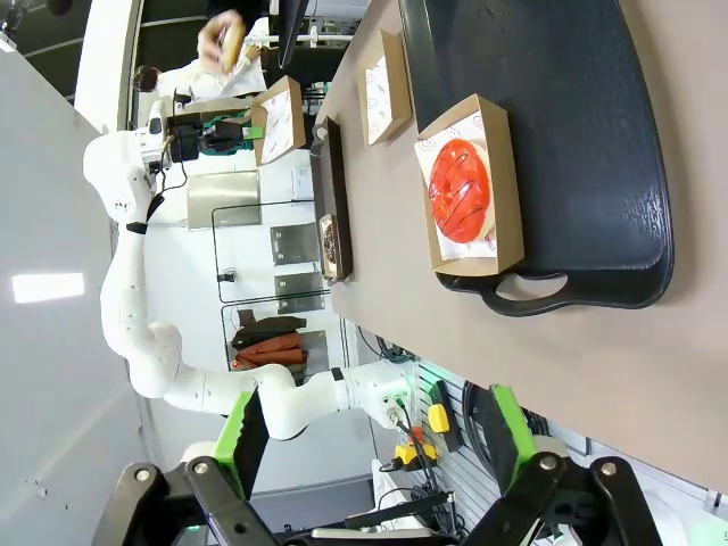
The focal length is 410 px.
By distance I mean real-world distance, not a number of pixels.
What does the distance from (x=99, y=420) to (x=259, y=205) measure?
257.2cm

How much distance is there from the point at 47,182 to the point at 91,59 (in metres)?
2.071

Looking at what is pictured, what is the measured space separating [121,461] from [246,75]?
3095 mm

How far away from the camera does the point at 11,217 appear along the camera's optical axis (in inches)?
67.89

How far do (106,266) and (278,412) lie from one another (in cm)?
316.5

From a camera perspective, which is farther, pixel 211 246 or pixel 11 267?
pixel 211 246

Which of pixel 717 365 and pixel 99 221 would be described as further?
pixel 99 221

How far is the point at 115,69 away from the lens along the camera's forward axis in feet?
10.751

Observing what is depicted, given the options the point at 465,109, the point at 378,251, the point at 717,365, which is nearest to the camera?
the point at 717,365

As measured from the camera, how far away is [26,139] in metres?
1.843

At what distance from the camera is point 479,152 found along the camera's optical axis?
318mm

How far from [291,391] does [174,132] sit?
2.148ft

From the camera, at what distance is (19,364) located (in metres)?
1.688

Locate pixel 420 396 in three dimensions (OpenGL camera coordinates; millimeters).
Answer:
(134, -279, -973)

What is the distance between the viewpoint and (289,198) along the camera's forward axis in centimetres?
415.6

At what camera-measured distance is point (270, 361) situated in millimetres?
3890

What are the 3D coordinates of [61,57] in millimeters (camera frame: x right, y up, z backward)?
(-3561, 2635, -3376)

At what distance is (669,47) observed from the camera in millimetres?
157

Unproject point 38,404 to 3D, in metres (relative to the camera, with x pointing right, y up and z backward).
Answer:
(-1.911, -0.717, -1.795)

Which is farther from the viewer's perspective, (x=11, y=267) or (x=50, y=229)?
(x=50, y=229)

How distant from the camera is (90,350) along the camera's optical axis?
2.691m

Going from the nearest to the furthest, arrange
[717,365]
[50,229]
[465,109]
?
[717,365]
[465,109]
[50,229]

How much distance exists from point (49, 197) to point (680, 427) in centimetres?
317.0
